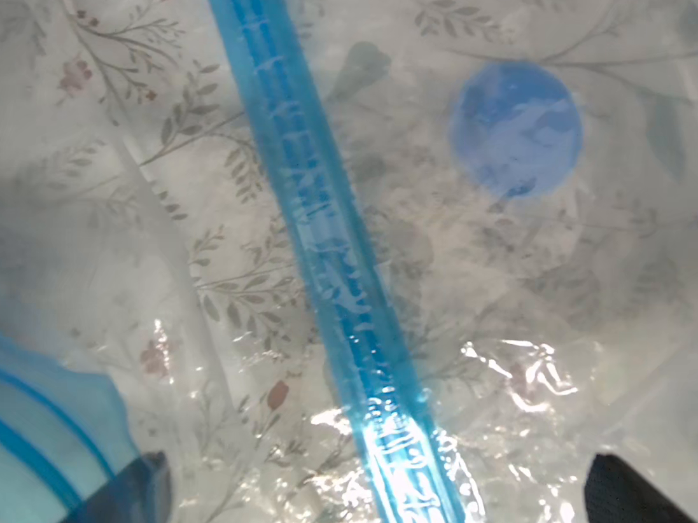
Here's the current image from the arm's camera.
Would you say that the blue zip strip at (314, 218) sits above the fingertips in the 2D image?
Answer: Yes.
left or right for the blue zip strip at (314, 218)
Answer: Left.
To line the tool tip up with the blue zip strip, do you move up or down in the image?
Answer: Up.
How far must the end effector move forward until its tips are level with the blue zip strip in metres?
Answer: 0.096 m.
